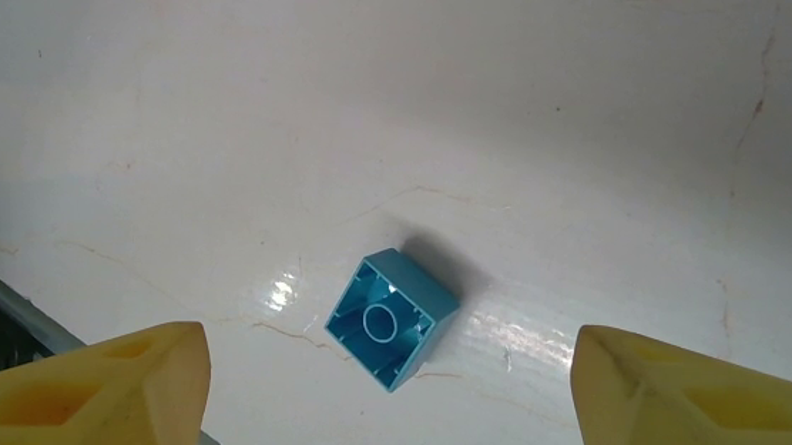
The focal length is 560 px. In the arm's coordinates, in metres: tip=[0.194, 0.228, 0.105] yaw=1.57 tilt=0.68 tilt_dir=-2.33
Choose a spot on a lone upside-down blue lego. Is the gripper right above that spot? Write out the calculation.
Lone upside-down blue lego: pixel (389, 317)
Spot straight below the gripper: (542, 256)
Error right in the picture ≈ -0.046 m
Error up in the picture ≈ -0.023 m
Picture right, in the arm's axes = (cos(yaw), sin(yaw)) = (cos(1.57), sin(1.57)) = (0.001, 1.000)
Picture up, in the arm's axes = (-sin(yaw), cos(yaw)) = (-1.000, 0.001)
Move = error right × picture right + error up × picture up = -0.046 × (0.001, 1.000) + (-0.023) × (-1.000, 0.001) = (0.023, -0.046) m
Goal = tip + move = (0.194, 0.228) + (0.023, -0.046) = (0.217, 0.182) m
Distance to move = √(0.023² + (-0.046)²) = 0.051 m
Lined up (within 0.02 m)? 0.051 ≥ 0.02, so no
